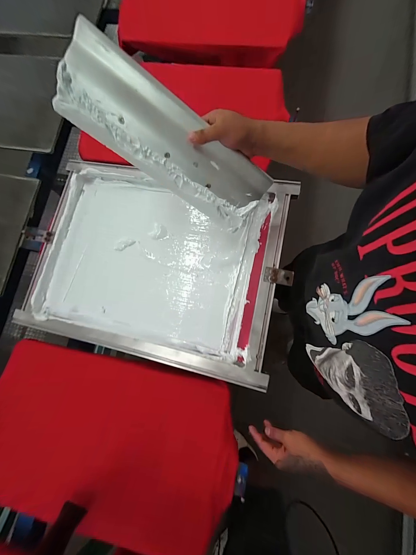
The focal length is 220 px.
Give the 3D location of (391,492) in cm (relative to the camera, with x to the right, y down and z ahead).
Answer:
(28.5, 33.3, 34.7)

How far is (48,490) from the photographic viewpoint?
57.1 centimetres

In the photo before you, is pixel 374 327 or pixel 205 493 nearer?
pixel 374 327

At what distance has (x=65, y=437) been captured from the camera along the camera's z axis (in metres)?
0.700

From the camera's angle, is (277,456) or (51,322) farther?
(51,322)

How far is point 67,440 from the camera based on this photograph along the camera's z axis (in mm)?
692

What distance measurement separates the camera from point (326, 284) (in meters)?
0.364

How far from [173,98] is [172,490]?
2.998 ft

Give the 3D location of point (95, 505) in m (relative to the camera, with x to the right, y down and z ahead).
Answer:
(-0.280, 0.567, 0.559)

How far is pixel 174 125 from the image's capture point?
16.04 inches

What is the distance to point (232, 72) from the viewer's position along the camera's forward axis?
79.3 cm

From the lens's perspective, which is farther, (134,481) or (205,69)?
(205,69)

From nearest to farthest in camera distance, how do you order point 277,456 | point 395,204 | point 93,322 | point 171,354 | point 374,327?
point 395,204 → point 374,327 → point 277,456 → point 171,354 → point 93,322

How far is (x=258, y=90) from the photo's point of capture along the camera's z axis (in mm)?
846

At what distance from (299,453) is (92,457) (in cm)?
60.0

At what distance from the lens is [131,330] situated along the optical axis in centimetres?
59.4

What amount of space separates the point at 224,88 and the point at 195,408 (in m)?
1.203

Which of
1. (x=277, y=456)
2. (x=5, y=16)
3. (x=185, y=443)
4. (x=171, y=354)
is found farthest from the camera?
(x=5, y=16)

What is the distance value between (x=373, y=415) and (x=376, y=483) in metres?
0.213

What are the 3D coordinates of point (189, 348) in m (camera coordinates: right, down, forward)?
(-0.046, 0.181, 0.574)

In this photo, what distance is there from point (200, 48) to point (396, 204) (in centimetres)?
101.0

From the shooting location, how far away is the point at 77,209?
2.234 feet

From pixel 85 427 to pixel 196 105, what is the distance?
1261mm
